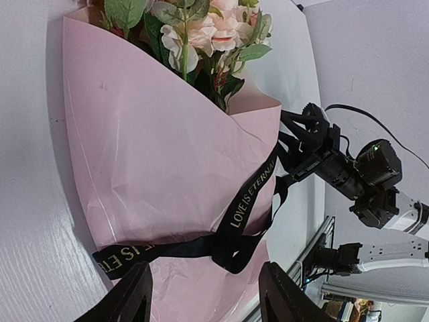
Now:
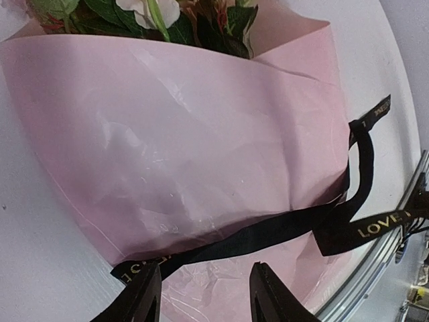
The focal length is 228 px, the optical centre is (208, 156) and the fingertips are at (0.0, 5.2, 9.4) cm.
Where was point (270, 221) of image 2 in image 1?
[219, 235]
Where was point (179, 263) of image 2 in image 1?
[157, 254]
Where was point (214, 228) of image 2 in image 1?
[182, 231]
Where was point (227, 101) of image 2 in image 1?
[210, 140]
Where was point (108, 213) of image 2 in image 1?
[116, 199]
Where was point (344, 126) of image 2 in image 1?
[272, 178]
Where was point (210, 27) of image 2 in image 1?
[209, 84]
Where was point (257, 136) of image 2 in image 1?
[220, 170]
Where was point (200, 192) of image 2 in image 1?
[180, 200]
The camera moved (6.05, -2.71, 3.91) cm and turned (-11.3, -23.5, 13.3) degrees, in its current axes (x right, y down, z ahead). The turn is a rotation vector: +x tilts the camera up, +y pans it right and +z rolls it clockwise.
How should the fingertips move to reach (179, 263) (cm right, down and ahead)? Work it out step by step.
Same point in image 1: (157, 254)
Lens distortion: noticeable, but triangulation still works here
Without the rotation = (157, 254) rotated by (11.3, 23.5, -13.3) degrees = (269, 203)
Shift in x = 269 - 179 = 90 px
Pixels from centre = 269 - 208 = 61 px
Depth = (focal length * move right - pixels from centre * move ahead) / shift = (228 * 6.05 - 61 * 3.91) / 90 = (1379.4 - 238.51) / 90 = 1140.89 / 90 = 12.7 cm
Right of the camera ~ -1.7 cm
Down from the camera ~ 6.4 cm
From the fingertips = (right, down, depth) - fingertips = (-1.7, 6.4, 12.7) - (0.0, 5.2, 9.4) = (-1.7, 1.2, 3.3) cm
Would the fingertips close on that exact spot? no
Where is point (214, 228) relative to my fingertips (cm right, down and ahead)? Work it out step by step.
Same point in image 1: (182, 231)
Lens distortion: small
Without the rotation = (182, 231) rotated by (11.3, 23.5, -13.3) degrees = (289, 179)
Shift in x = 289 - 214 = 75 px
Pixels from centre = 289 - 208 = 81 px
Depth = (focal length * move right - pixels from centre * move ahead) / shift = (228 * 6.05 - 81 * 3.91) / 75 = (1379.4 - 316.71) / 75 = 1062.69 / 75 = 14.2 cm
Right of the camera ~ 0.4 cm
Down from the camera ~ 4.6 cm
From the fingertips = (right, down, depth) - fingertips = (0.4, 4.6, 14.2) - (0.0, 5.2, 9.4) = (0.4, -0.6, 4.8) cm
Would the fingertips close on that exact spot? no
